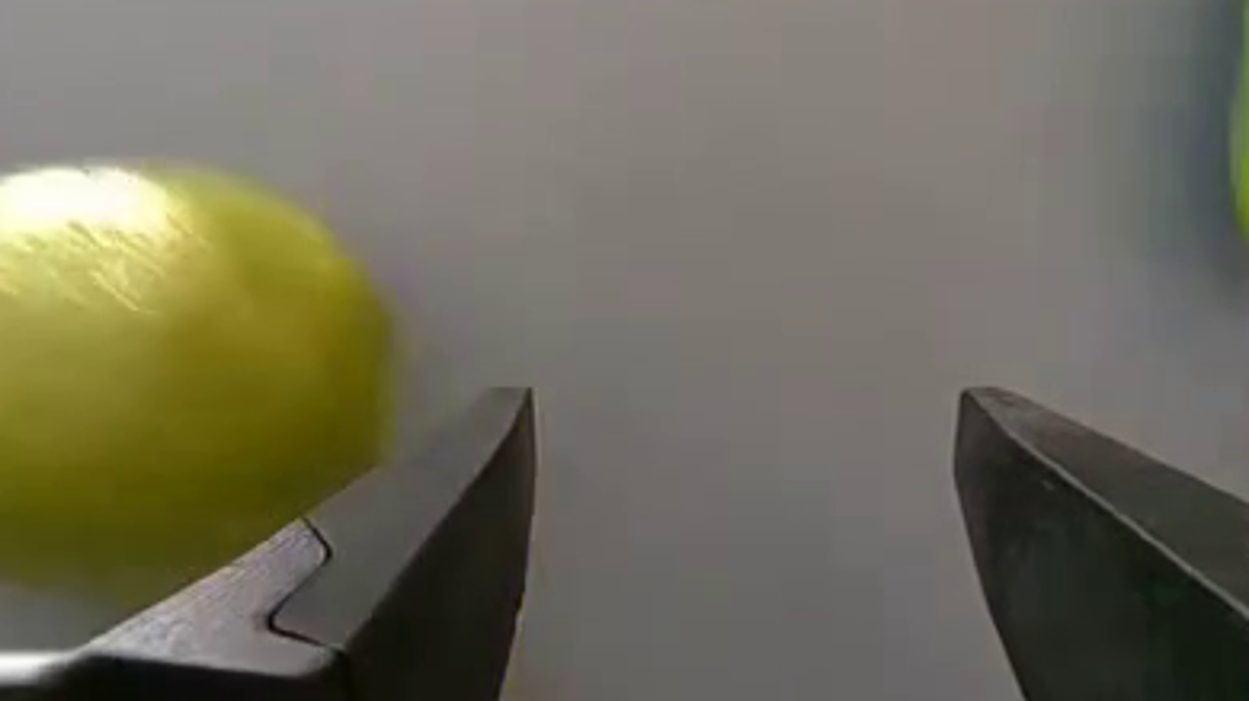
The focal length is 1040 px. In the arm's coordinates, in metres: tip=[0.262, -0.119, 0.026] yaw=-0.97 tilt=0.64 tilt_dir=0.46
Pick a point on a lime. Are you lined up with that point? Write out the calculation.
Lime: pixel (88, 369)
Where the gripper would land, going straight down: (730, 481)
Gap right in the picture ≈ -0.070 m
Gap up in the picture ≈ 0.006 m
Picture right, in the arm's axes = (cos(yaw), sin(yaw)) = (cos(-0.97), sin(-0.97)) = (0.565, -0.825)
Picture up, in the arm's axes = (-sin(yaw), cos(yaw)) = (0.825, 0.565)
Move = gap right × picture right + gap up × picture up = -0.070 × (0.565, -0.825) + 0.006 × (0.825, 0.565) = (-0.035, 0.061) m
Goal = tip + move = (0.262, -0.119) + (-0.035, 0.061) = (0.227, -0.058) m
Distance to move = √((-0.035)² + 0.061²) = 0.070 m
Lined up (within 0.02 m)? 0.070 ≥ 0.02, so no
